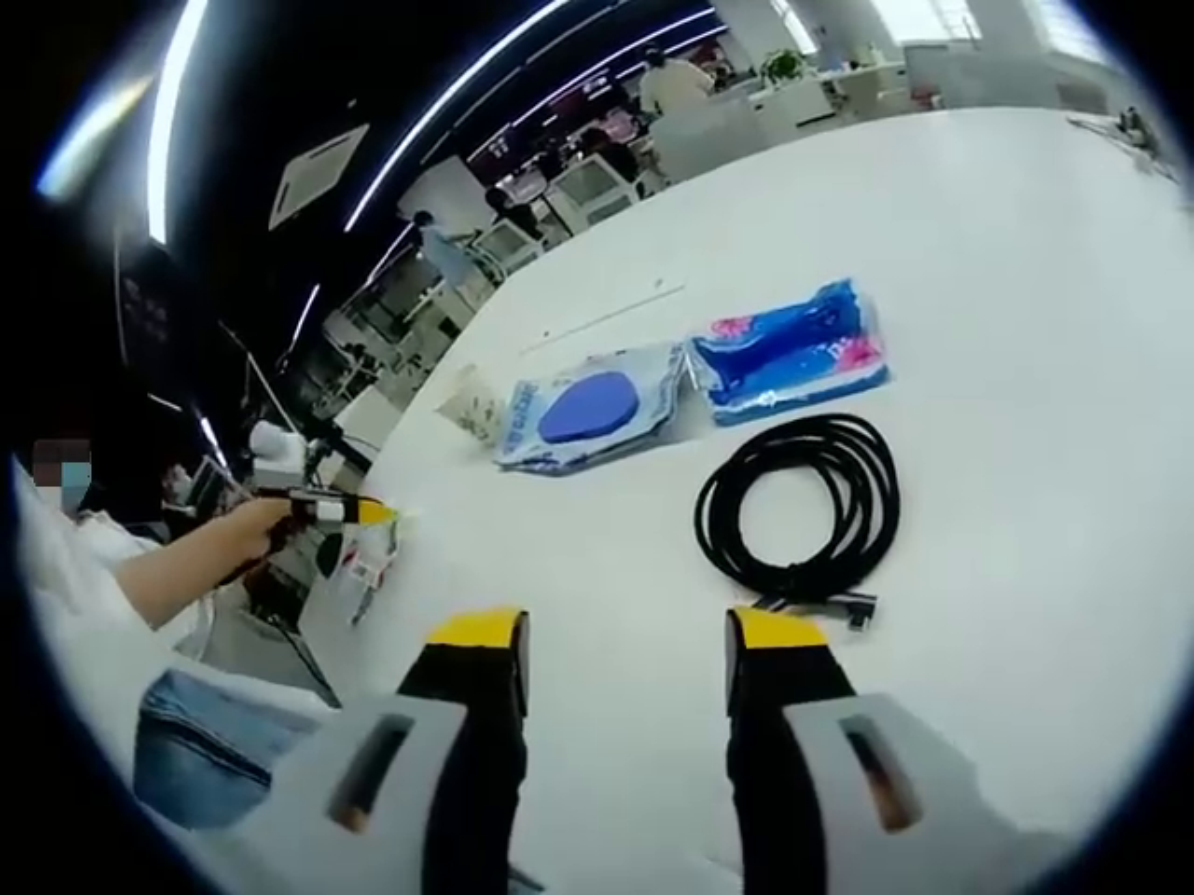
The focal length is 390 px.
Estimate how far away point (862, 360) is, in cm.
21.8
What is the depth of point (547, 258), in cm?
103.4
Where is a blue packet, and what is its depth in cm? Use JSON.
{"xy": [536, 442], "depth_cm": 37.8}
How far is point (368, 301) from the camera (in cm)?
443.2
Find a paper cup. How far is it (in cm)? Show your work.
Pixel: (474, 409)
Endpoints: (462, 428), (490, 387)
Span in the image = √((490 − 462)² + (428 − 387)²) = 50 px
Physical span ≈ 5.5 cm
Distance = focal length × physical span / span in the image = 390 × 5.5 / 50 = 42.9 cm
